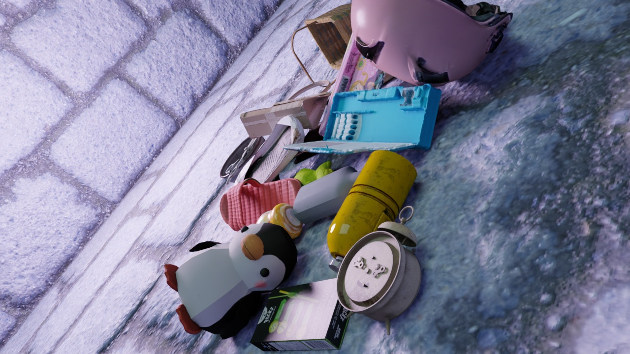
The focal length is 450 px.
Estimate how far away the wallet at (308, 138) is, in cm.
98.1
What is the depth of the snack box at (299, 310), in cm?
57.5
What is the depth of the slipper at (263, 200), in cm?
85.4
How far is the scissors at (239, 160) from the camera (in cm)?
102.4
